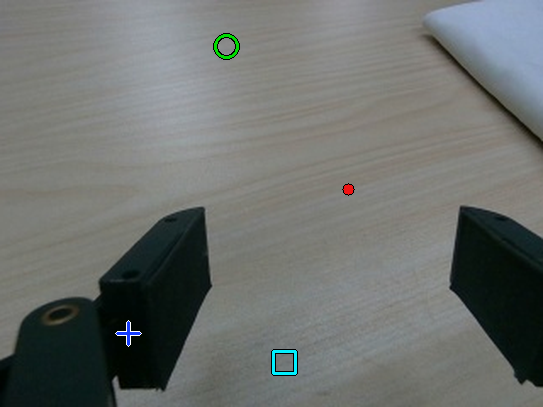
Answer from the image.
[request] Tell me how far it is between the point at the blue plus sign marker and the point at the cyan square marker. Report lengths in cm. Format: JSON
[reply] {"estimate_cm": 6.5}
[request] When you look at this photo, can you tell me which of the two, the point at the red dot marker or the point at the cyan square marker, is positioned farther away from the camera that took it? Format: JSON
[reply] {"estimate": "point at the red dot marker"}
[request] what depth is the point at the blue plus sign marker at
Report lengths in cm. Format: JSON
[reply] {"estimate_cm": 7.0}
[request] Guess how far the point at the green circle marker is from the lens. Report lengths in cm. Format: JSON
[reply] {"estimate_cm": 25.3}
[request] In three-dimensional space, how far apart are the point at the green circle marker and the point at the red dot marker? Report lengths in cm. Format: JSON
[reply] {"estimate_cm": 14.6}
